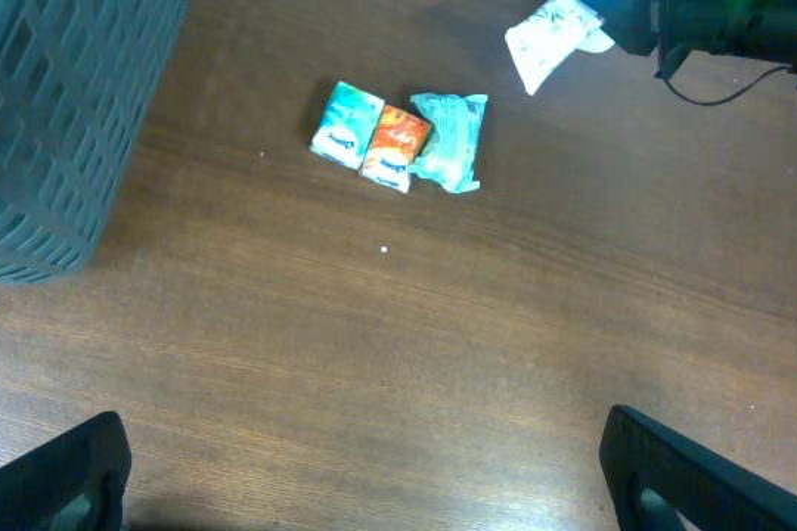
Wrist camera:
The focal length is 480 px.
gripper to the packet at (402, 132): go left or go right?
Right
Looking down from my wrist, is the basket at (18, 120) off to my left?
Yep
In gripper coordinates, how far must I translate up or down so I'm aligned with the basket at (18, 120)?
Up by 0.033 m
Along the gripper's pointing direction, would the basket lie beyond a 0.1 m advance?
Yep
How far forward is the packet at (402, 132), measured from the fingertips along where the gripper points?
0.408 m
